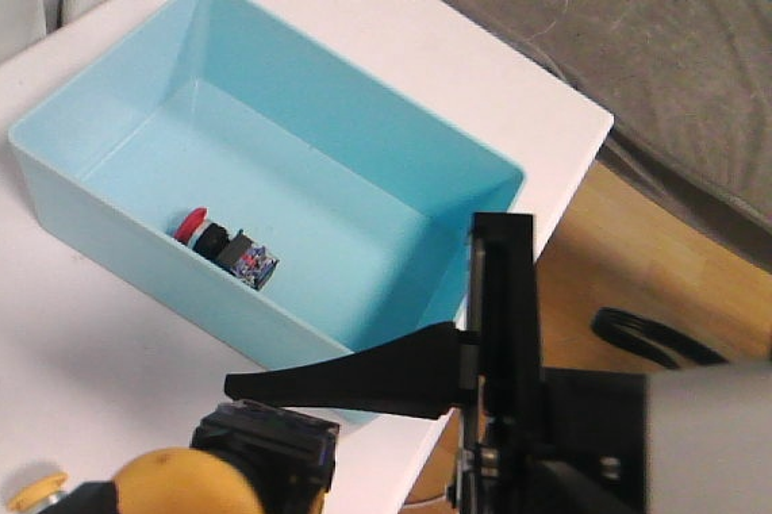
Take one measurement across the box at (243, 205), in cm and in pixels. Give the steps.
True size ≈ 24.3 cm
Opposite edges: (178, 313), (335, 54)
Size in the image = sqrt((335 - 178)^2 + (313 - 54)^2) = 303 px
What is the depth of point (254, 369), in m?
0.51
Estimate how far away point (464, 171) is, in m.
0.56
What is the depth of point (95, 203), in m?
0.43
